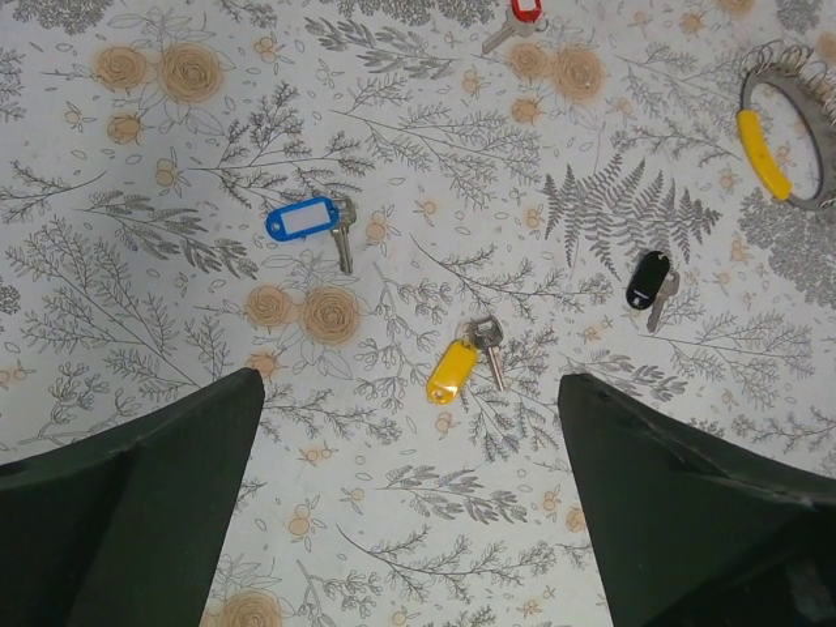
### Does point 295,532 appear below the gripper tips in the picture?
Yes.

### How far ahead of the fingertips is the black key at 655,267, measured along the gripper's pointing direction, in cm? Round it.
Around 20 centimeters.

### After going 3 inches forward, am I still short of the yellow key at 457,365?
Yes.

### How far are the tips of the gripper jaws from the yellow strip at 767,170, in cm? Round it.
Around 42 centimeters.

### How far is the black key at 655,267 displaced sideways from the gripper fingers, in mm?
183 millimeters right.

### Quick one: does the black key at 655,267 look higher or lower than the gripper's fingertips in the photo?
Higher.

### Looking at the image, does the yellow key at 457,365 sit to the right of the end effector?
Yes.

